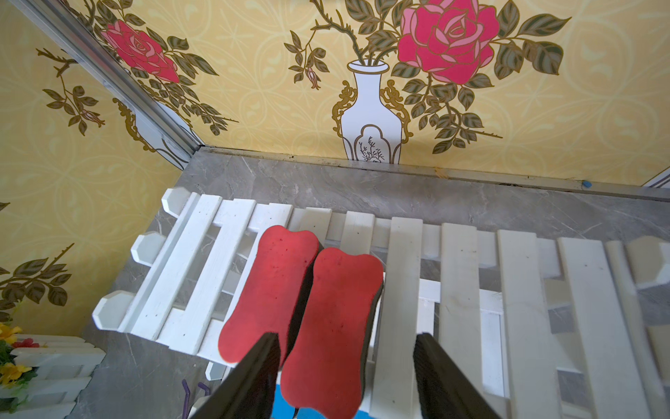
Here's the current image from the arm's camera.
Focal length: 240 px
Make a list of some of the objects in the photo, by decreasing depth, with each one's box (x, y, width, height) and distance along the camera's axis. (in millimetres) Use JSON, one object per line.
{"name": "red bone-shaped cushion", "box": [218, 226, 102, 137], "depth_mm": 125}
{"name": "white picket fence planter", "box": [93, 188, 577, 231], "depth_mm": 115}
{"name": "red bone-shaped cushion", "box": [281, 248, 102, 171], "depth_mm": 105}

